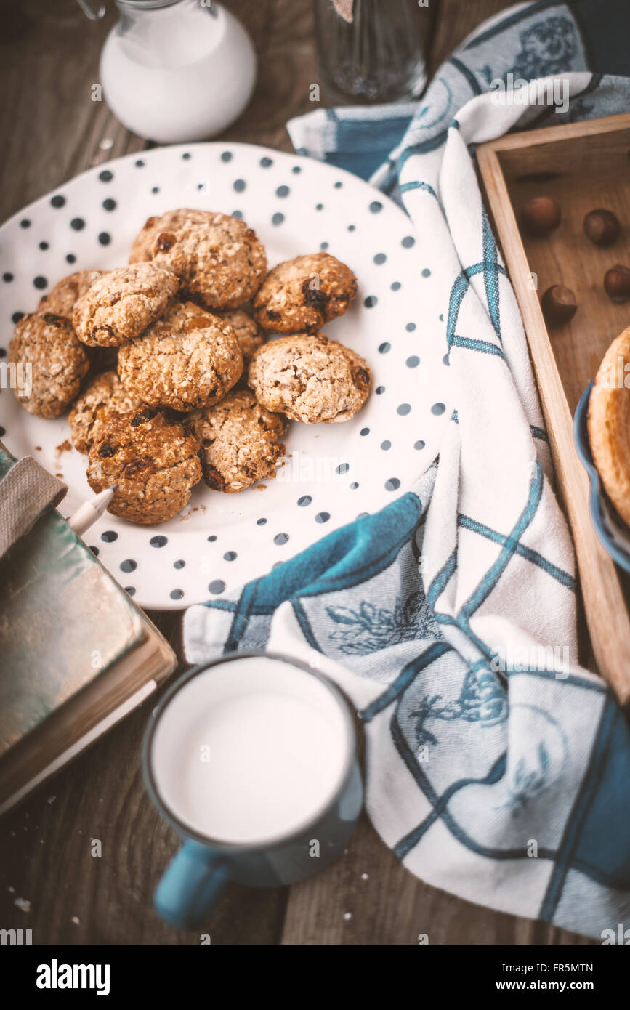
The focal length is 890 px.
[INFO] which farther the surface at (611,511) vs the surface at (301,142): The surface at (301,142).
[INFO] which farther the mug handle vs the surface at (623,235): The surface at (623,235).
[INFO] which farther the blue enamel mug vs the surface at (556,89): The surface at (556,89).
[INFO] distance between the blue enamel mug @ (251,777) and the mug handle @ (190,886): 4.8 centimeters.
